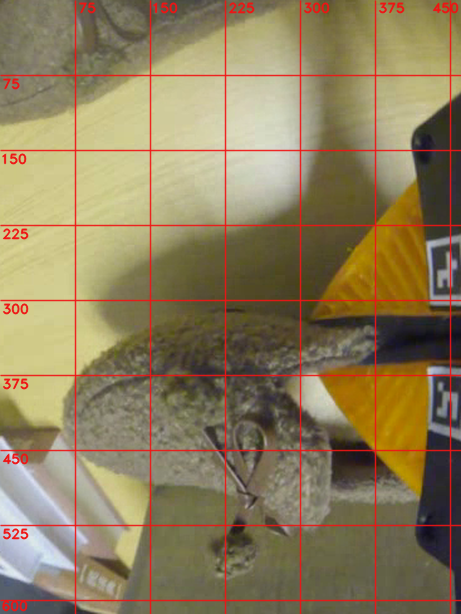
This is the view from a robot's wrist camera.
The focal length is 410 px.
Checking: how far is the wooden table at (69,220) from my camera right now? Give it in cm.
23

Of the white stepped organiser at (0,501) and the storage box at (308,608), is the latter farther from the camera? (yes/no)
no

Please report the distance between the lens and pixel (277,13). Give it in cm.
16

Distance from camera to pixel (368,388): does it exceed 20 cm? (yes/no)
no

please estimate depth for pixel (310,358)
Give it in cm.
12

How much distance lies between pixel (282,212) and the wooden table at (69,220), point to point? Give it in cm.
14

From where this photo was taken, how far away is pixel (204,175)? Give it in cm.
21

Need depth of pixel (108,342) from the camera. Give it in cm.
27

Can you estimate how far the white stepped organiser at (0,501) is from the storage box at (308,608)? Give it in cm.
29

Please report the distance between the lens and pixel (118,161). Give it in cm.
21

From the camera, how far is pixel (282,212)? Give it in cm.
21

